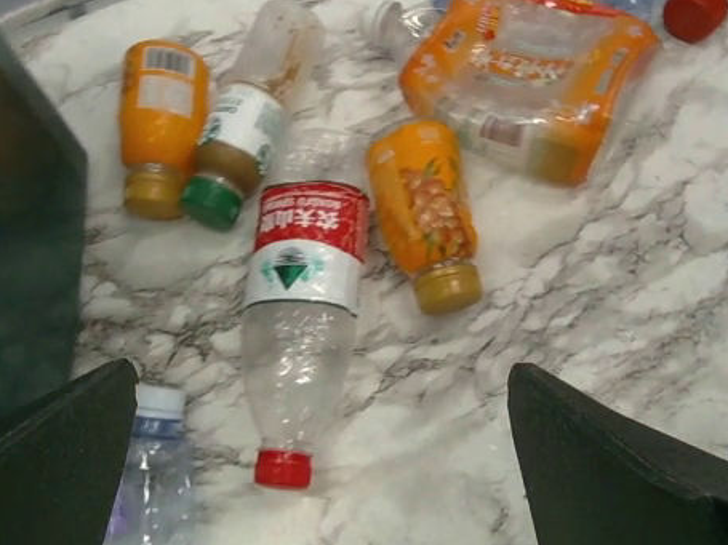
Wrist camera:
If the photo is rotated 180 degrees, on which side of the red cap at (698, 7) does the small orange bottle at (164, 99) appear, right or left? -> right
Shifting the small orange bottle at (164, 99) which way, right or left in the camera view, would widen the horizontal gap between it and the red cap at (698, 7)? -> left
